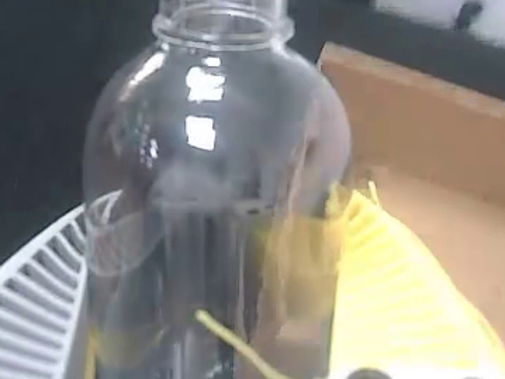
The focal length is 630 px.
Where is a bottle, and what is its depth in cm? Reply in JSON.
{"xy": [217, 148], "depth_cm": 8.6}
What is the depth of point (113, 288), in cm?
9.5
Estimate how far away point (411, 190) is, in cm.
36.9
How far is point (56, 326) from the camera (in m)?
0.092
